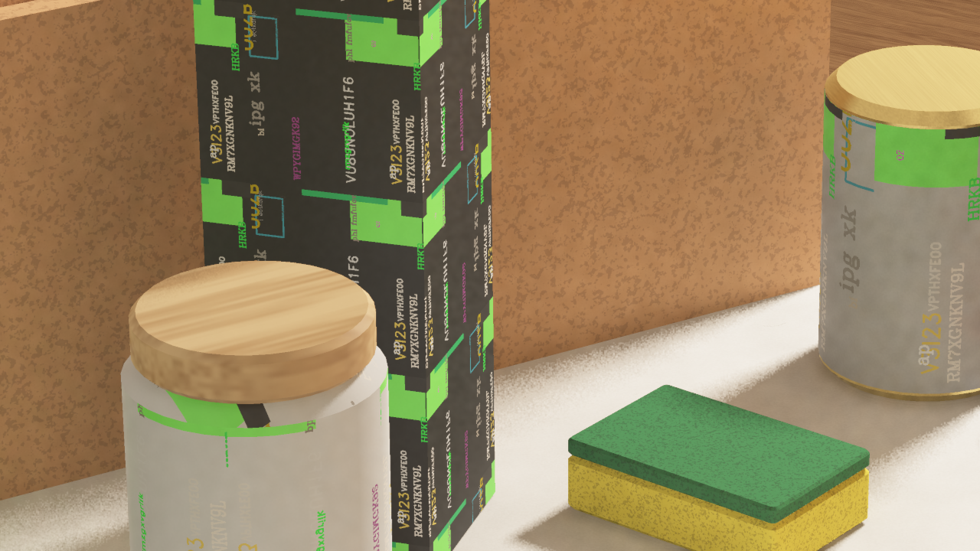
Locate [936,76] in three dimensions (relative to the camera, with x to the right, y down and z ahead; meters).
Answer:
(0.157, -0.070, 1.381)

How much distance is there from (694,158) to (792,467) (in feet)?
0.61

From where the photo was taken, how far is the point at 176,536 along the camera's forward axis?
1.12 m

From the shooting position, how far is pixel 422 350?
4.070 ft

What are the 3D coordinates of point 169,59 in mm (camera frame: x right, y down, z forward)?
(-106, -72, 1307)

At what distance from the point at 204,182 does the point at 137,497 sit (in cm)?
14.5

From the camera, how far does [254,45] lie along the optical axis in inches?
47.93

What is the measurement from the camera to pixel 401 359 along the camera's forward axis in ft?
4.08

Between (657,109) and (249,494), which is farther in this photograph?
(657,109)

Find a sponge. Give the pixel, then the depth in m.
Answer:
(717, 476), 1.283 m

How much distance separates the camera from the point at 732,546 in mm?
1277

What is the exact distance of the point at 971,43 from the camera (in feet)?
12.99

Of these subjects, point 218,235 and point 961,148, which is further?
point 961,148

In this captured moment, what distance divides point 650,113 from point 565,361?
0.10 metres

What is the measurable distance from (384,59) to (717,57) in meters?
0.25

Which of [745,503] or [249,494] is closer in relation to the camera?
[249,494]

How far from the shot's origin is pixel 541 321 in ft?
4.68

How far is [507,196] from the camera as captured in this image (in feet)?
4.59
